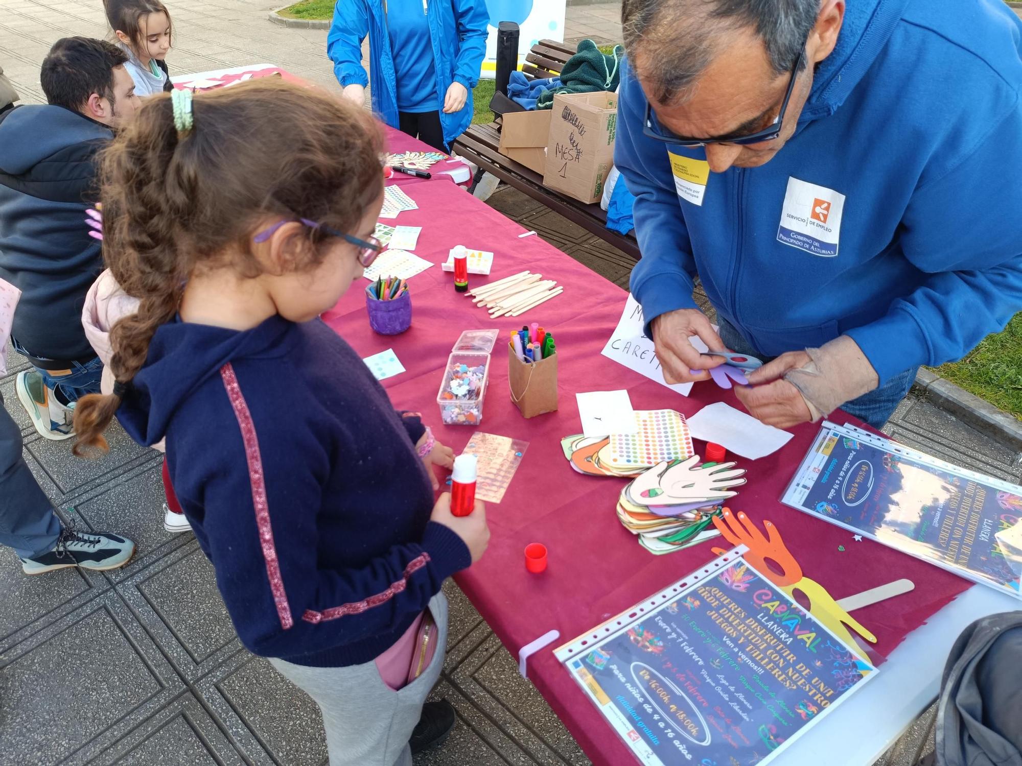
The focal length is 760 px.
How far does pixel (861,197) sit from the black sneaker at (82,552) (cm)? Number only.
146.4

How far does the cardboard box at (581,144) sit from the wooden craft stick at (876,594) (cm)? Number only.
158.5

How far does the girl's eyeglasses at (361,244) sit from pixel (789,452) (cm)? Number only.
64.3

